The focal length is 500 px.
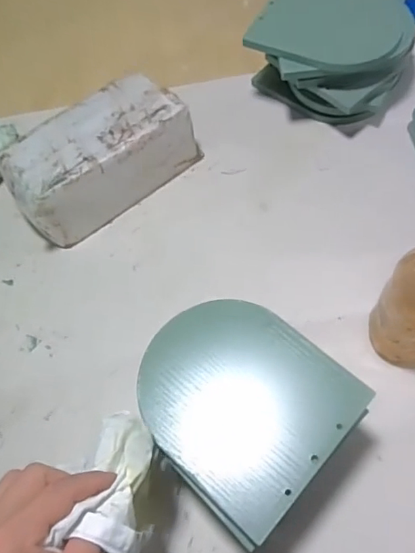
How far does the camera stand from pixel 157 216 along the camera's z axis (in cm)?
62.3

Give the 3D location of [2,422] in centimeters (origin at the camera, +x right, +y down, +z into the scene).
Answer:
(-21.8, 15.6, 54.9)

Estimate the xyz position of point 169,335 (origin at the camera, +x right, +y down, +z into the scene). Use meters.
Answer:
(-0.032, 0.050, 0.431)

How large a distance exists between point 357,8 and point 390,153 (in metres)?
0.196

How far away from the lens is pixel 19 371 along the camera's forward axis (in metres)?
0.569

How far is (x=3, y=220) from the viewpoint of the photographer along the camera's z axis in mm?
662

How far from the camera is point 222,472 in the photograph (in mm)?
386

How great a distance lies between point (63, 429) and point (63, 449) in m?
0.022

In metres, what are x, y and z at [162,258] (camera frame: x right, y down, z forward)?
(-0.052, -0.022, 0.598)

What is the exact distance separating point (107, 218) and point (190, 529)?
1.197ft

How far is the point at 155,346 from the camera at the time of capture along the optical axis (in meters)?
0.429

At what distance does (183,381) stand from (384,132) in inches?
18.18

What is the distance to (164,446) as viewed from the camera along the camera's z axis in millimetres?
395

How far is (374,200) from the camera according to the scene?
0.621 m

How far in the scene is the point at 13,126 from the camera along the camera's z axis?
0.703m

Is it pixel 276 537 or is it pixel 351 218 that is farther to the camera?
pixel 351 218

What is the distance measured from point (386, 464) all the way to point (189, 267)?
0.974 ft

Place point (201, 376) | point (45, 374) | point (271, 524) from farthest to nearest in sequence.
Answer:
point (45, 374)
point (201, 376)
point (271, 524)

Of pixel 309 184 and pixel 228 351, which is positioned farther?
pixel 309 184

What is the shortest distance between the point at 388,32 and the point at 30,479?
653mm

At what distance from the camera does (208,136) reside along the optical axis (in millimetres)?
699

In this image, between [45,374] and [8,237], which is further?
[8,237]

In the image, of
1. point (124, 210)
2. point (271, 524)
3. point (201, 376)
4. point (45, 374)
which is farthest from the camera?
point (124, 210)
